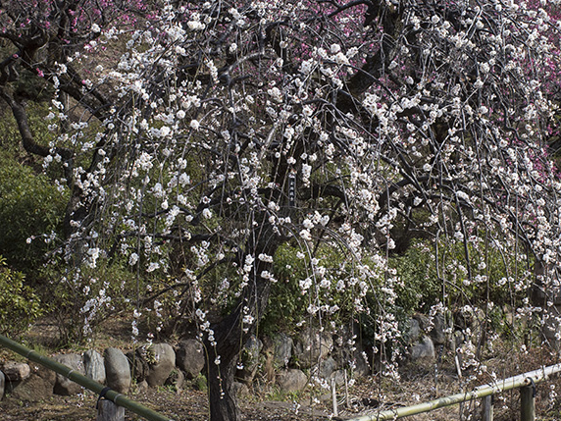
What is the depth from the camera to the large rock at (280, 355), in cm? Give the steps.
Edges: (280, 332), (276, 370)
Real size across the view ≈ 34.3 cm
Size in the image = √((280 - 276)² + (370 - 332)²) = 38 px
Focal length ≈ 720 px
Depth = focal length · real size / size in the image = 720 · 34.3 / 38 = 649.9 cm
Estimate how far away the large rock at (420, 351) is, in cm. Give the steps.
Edges: (424, 337), (424, 369)
Real size across the view ≈ 33.1 cm
Size in the image = 369 - 337 = 32 px
Depth = focal length · real size / size in the image = 720 · 33.1 / 32 = 744.8 cm
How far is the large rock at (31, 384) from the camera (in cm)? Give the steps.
Edges: (7, 384), (54, 384)
Real size across the view ≈ 35.3 cm
Size in the image = 54 - 7 = 47 px
Depth = focal length · real size / size in the image = 720 · 35.3 / 47 = 540.8 cm
